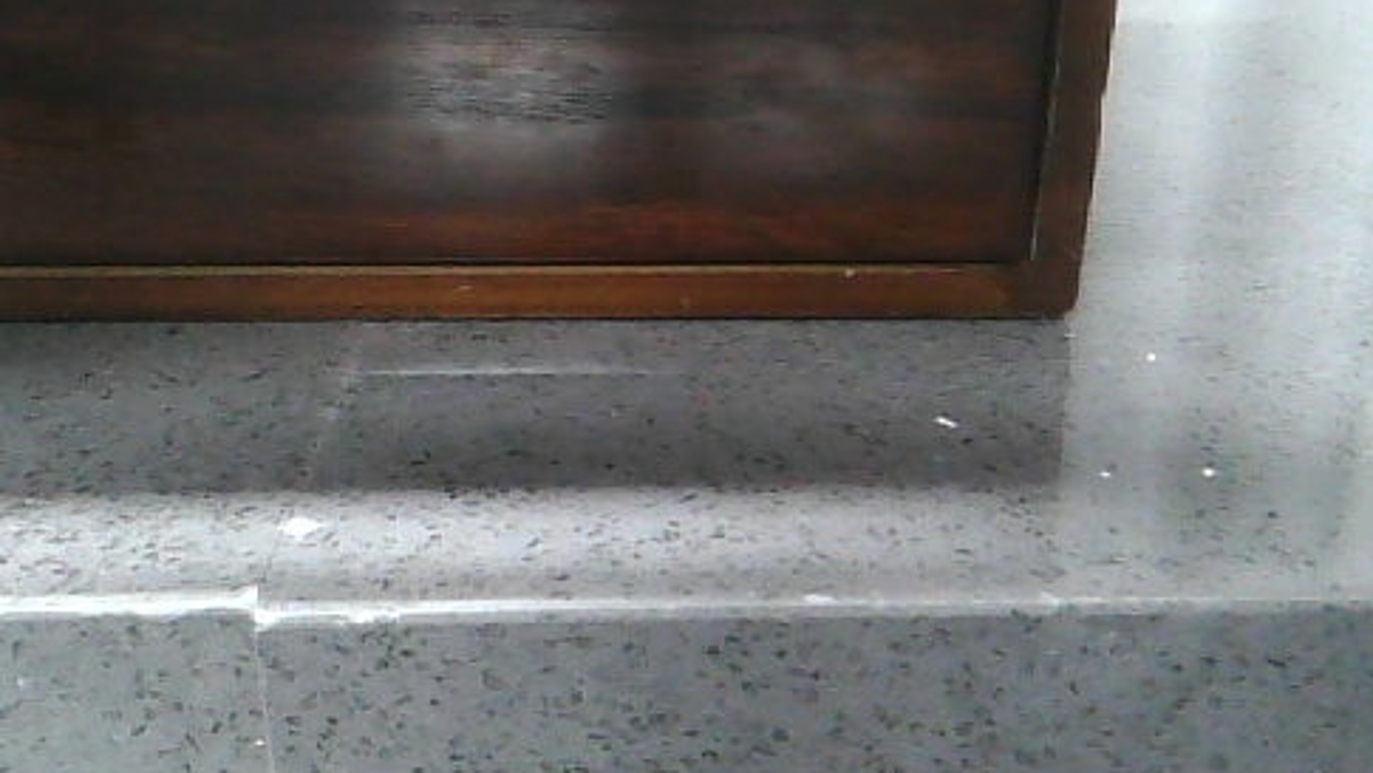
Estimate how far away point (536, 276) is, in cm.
34.5
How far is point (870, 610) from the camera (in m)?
0.24
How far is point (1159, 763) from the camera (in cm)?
24.8
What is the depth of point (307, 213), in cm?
33.6
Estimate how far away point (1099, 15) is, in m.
0.31
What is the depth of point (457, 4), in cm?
31.9
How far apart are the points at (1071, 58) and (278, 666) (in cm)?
21.9
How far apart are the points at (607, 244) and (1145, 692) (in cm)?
16.2
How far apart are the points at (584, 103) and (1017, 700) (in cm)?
16.4
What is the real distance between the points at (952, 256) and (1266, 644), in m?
0.12
